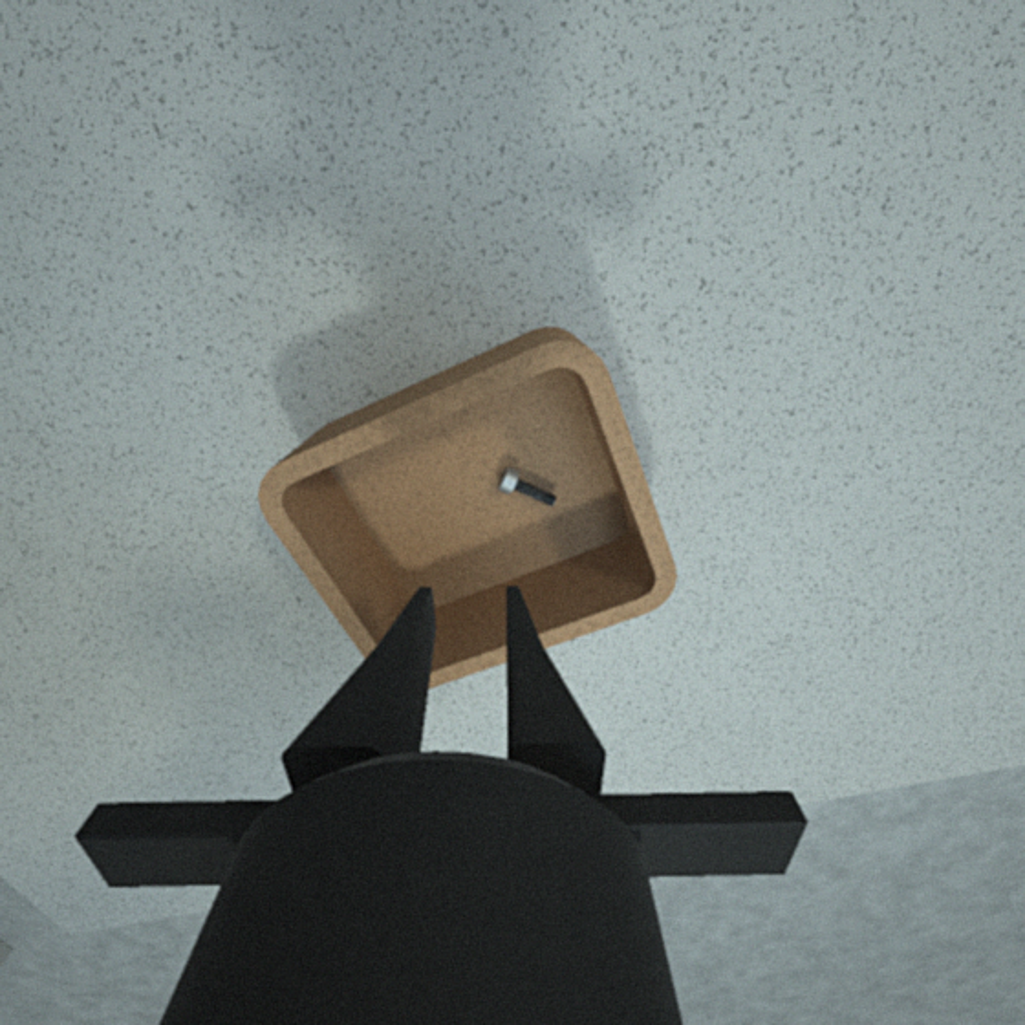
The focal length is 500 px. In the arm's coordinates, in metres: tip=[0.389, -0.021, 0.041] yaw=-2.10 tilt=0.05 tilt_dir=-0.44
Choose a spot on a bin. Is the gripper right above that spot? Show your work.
Bin: pixel (458, 509)
Spot straight below the gripper: (483, 482)
Offset right in the picture ≈ -0.012 m
Offset up in the picture ≈ -0.013 m
Picture right, in the arm's axes = (cos(yaw), sin(yaw)) = (cos(-2.10), sin(-2.10)) = (-0.505, -0.863)
Picture up, in the arm's axes = (-sin(yaw), cos(yaw)) = (0.863, -0.505)
Move = offset right * picture right + offset up * picture up = -0.012 * (-0.505, -0.863) + (-0.013) * (0.863, -0.505) = (-0.005, 0.017) m
New position = tip + move = (0.389, -0.021) + (-0.005, 0.017) = (0.384, -0.004) m
Length of the move = sqrt((-0.005)^2 + 0.017^2) = 0.018 m
Lined up (within 0.02 m)? 0.018 < 0.02, so yes
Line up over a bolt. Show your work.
Bolt: pixel (524, 487)
Spot straight below the gripper: (483, 482)
Offset right in the picture ≈ 0.018 m
Offset up in the picture ≈ 0.001 m
Picture right, in the arm's axes = (cos(yaw), sin(yaw)) = (cos(-2.10), sin(-2.10)) = (-0.505, -0.863)
Picture up, in the arm's axes = (-sin(yaw), cos(yaw)) = (0.863, -0.505)
Move = offset right * picture right + offset up * picture up = 0.018 * (-0.505, -0.863) + 0.001 * (0.863, -0.505) = (-0.008, -0.016) m
New position = tip + move = (0.389, -0.021) + (-0.008, -0.016) = (0.381, -0.037) m
Length of the move = sqrt((-0.008)^2 + (-0.016)^2) = 0.018 m
Lined up before moving (within 0.02 m)? 0.018 < 0.02, so yes
